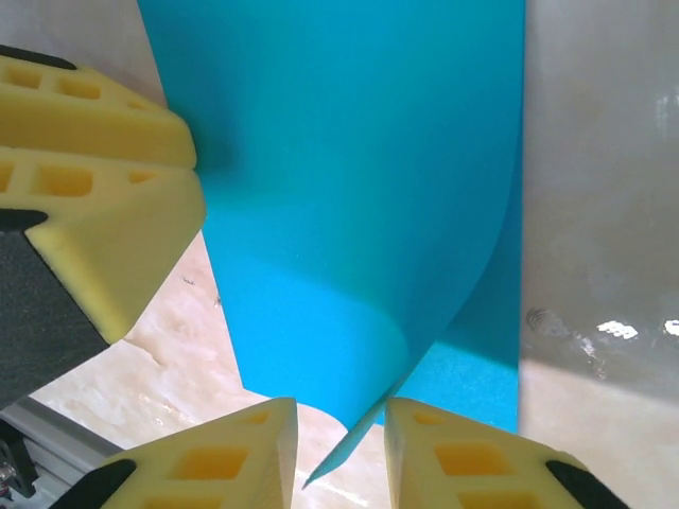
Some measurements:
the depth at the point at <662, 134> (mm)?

73 mm

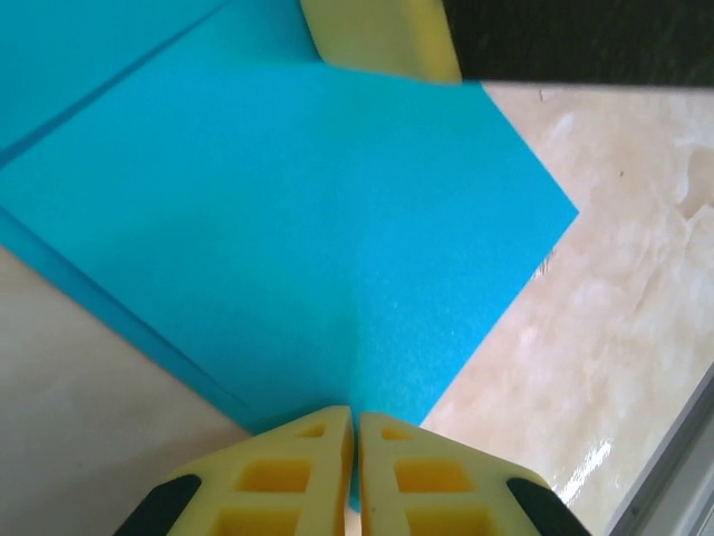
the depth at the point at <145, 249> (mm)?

75 mm

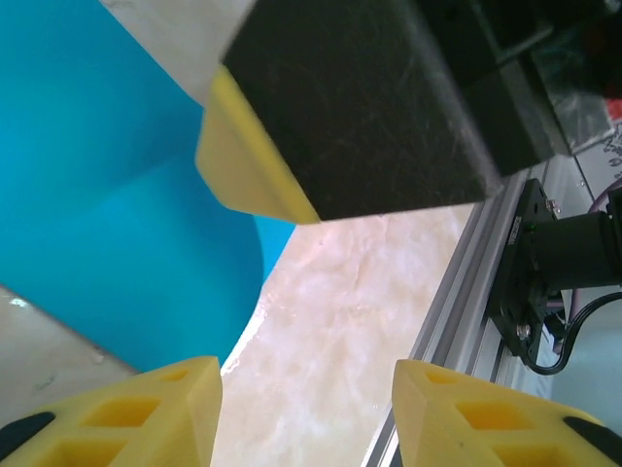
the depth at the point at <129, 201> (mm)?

133 mm

